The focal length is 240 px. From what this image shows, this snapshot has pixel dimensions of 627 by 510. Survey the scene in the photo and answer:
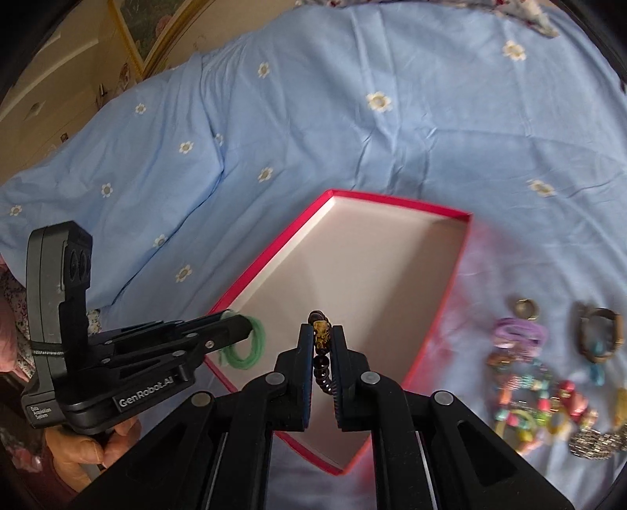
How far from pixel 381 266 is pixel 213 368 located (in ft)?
0.67

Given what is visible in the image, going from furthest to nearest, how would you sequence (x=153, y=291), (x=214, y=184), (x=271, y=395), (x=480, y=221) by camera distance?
(x=214, y=184) → (x=153, y=291) → (x=480, y=221) → (x=271, y=395)

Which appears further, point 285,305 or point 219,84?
point 219,84

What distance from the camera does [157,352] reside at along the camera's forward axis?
0.11m

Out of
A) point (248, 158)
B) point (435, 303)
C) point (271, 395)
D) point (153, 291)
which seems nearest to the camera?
point (271, 395)

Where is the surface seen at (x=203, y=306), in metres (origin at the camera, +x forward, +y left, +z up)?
(0.327, 0.171, -0.056)

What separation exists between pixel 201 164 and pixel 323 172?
43.6 cm

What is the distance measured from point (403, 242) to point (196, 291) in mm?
330

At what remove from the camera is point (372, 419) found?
2.44 inches

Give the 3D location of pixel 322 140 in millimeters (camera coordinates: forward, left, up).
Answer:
(462, -9, 273)

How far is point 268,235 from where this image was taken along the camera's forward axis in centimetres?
38.9

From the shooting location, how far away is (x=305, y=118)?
46.5cm

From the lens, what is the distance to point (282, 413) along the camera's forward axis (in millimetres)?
64

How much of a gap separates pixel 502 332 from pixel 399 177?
0.979ft

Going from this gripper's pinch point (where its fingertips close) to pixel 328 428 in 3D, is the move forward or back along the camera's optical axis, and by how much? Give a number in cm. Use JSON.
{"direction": "forward", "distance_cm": 3.4}

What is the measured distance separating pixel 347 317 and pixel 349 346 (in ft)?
0.10

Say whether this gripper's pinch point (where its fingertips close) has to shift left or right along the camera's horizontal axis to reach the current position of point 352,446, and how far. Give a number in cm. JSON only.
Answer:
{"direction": "right", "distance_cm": 2.5}

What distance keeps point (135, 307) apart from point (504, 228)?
66.5 cm

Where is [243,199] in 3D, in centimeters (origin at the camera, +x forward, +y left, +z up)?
(53.0, 17.5, 16.2)

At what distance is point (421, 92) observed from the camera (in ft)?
1.08

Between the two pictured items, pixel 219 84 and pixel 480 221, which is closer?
pixel 480 221

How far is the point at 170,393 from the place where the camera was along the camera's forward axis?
0.289ft

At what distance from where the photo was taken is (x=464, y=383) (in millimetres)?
147

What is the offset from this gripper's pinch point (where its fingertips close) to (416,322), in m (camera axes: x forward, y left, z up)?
(0.071, -0.087, -0.011)

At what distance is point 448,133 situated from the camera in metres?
0.33

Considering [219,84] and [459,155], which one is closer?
[459,155]

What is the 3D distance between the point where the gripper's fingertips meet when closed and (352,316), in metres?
0.10
